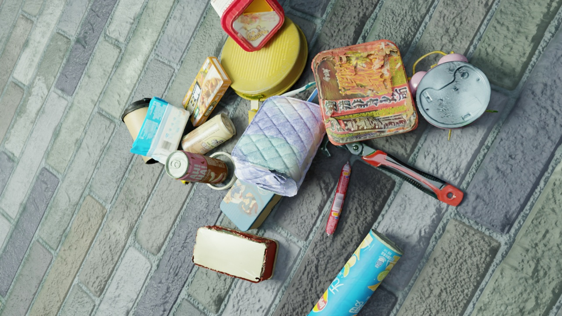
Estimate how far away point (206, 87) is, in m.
0.891
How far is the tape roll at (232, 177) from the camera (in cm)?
90.3
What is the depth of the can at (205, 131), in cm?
90.2
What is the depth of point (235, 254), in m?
0.791
